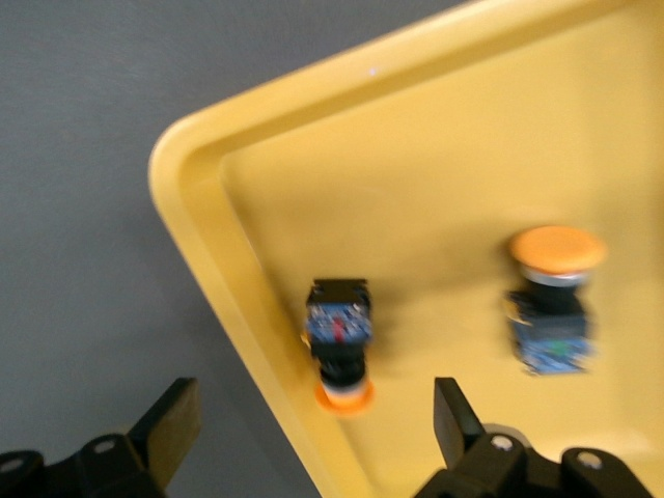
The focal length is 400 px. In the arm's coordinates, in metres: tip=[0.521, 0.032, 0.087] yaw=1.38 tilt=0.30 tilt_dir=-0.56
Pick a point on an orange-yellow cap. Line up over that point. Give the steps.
Orange-yellow cap: pixel (552, 249)
Where the gripper would land: (326, 316)
Offset right in the picture ≈ 0.113 m
Offset up in the picture ≈ 0.041 m
Picture right, in the arm's axes = (cos(yaw), sin(yaw)) = (cos(1.38), sin(1.38)) = (0.190, 0.982)
Picture up, in the arm's axes = (-sin(yaw), cos(yaw)) = (-0.982, 0.190)
Move = offset right · picture right + offset up · picture up = 0.113 · (0.190, 0.982) + 0.041 · (-0.982, 0.190) = (-0.019, 0.119) m
Goal = tip + move = (0.521, 0.032) + (-0.019, 0.119) = (0.502, 0.151) m
Length of the move = √((-0.019)² + 0.119²) = 0.121 m
Lined up already (within 0.02 m)? 0.121 ≥ 0.02, so no
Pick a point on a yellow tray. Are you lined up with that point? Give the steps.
Yellow tray: pixel (388, 165)
Where the gripper would land: (326, 316)
Offset right in the picture ≈ 0.031 m
Offset up in the picture ≈ 0.077 m
Picture right, in the arm's axes = (cos(yaw), sin(yaw)) = (cos(1.38), sin(1.38)) = (0.190, 0.982)
Picture up, in the arm's axes = (-sin(yaw), cos(yaw)) = (-0.982, 0.190)
Move = offset right · picture right + offset up · picture up = 0.031 · (0.190, 0.982) + 0.077 · (-0.982, 0.190) = (-0.070, 0.045) m
Goal = tip + move = (0.521, 0.032) + (-0.070, 0.045) = (0.451, 0.077) m
Length of the move = √((-0.070)² + 0.045²) = 0.083 m
Lined up (within 0.02 m)? 0.083 ≥ 0.02, so no
